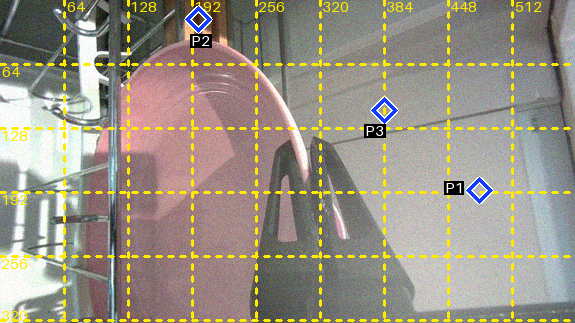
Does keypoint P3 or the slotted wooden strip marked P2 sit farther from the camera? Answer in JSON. {"value": "keypoint P3"}
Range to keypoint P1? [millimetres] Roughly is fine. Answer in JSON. {"value_mm": 276}
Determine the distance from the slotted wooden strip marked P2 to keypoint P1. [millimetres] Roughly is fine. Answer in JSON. {"value_mm": 295}
